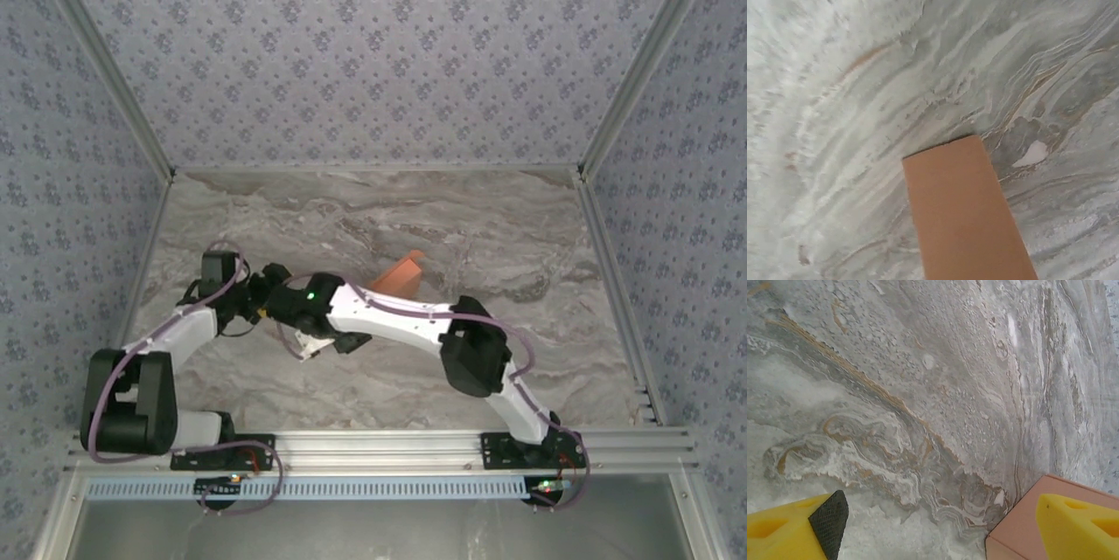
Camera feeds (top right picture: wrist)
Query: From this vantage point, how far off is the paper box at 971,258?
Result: I'd estimate 13.7 cm.
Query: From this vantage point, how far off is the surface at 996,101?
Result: About 17.1 cm from the camera.
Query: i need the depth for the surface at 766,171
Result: The surface at 766,171 sits about 16.5 cm away.
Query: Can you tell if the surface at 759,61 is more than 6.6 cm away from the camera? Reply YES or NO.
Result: YES
